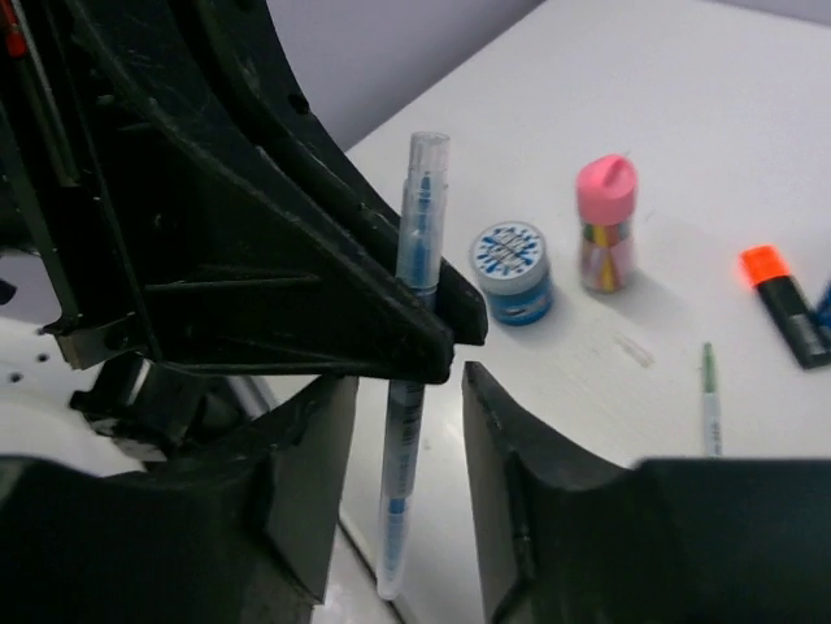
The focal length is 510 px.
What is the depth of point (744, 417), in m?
0.361
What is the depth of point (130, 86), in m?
0.107
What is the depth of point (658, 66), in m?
0.585
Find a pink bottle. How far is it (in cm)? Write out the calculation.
Pixel: (607, 182)
Opposite edges: (582, 223), (630, 223)
Apparent span = 630 - 582 = 48 px
Real span: about 3.5 cm
Depth = focal length * real span / apparent span = 510 * 3.5 / 48 = 37.2 cm
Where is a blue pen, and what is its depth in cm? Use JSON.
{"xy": [420, 233], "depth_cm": 10.9}
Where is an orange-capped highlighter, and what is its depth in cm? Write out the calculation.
Pixel: (781, 293)
Opposite edges: (770, 316), (803, 298)
Apparent span = sqrt((803 - 770)^2 + (316 - 298)^2) = 38 px
Real span: about 2.7 cm
Depth = focal length * real span / apparent span = 510 * 2.7 / 38 = 36.2 cm
